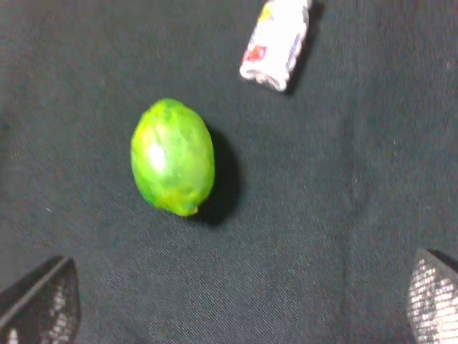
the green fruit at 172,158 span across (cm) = 6
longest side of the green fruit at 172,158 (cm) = 9
